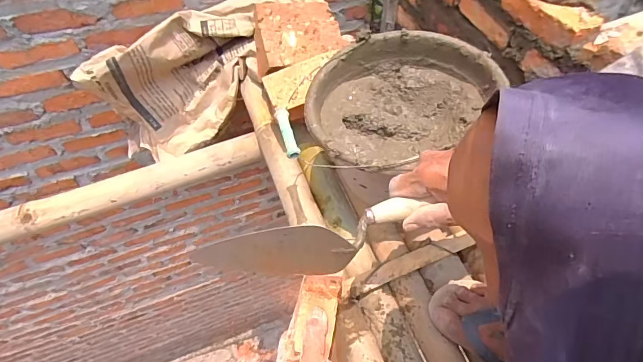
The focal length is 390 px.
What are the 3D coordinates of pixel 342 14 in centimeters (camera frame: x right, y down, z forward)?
(5.5, -44.3, 104.5)

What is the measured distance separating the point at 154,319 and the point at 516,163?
2.427 meters

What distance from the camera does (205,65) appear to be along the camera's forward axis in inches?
35.24

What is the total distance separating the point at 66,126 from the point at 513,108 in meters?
1.129

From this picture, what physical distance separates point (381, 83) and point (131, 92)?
51.9 centimetres

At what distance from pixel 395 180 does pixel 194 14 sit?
2.089ft

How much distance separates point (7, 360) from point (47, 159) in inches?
59.72

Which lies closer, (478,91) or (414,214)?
(414,214)

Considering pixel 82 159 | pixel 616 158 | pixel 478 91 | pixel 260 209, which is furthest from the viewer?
pixel 260 209

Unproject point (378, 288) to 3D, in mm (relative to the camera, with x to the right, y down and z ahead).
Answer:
(86, 163, 594)

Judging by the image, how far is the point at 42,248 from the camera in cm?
136.2

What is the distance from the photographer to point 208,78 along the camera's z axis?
0.896 meters

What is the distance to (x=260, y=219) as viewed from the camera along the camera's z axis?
171.1cm

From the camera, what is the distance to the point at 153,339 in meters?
2.410

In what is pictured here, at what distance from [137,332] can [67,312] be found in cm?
56.1

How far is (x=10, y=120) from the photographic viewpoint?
943mm

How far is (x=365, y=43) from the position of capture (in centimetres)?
61.7

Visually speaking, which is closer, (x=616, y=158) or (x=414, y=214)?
(x=616, y=158)

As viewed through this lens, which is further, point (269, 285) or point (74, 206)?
point (269, 285)

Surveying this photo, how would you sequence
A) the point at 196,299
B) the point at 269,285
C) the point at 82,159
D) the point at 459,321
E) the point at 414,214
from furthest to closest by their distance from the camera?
the point at 269,285 → the point at 196,299 → the point at 82,159 → the point at 459,321 → the point at 414,214

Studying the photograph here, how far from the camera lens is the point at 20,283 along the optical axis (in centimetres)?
147.2

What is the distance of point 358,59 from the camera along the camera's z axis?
63.2cm

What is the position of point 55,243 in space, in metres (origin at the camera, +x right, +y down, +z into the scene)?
(-0.924, 0.219, 1.361)
